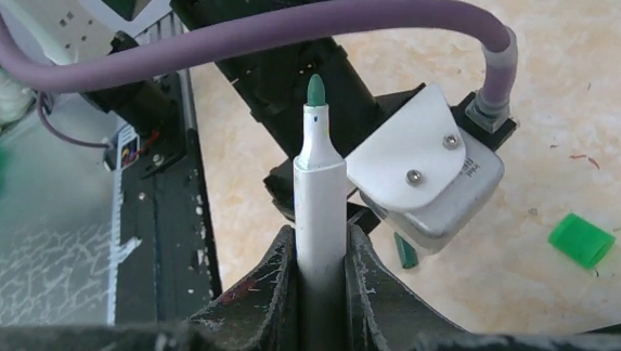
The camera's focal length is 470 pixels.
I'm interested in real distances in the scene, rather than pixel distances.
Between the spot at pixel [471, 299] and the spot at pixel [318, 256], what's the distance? 9.5 in
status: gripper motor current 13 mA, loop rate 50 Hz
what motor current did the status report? The gripper motor current was 13 mA.
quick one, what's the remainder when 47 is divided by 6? The remainder is 5.
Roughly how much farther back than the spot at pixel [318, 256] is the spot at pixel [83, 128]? 25.8 in
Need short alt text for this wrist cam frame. Gripper holding an uncapped green marker
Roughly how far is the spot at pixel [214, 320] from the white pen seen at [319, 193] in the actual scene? 1.8 in
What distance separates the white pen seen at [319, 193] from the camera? 4.4 in
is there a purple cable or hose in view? Yes, there is.
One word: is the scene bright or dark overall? Bright
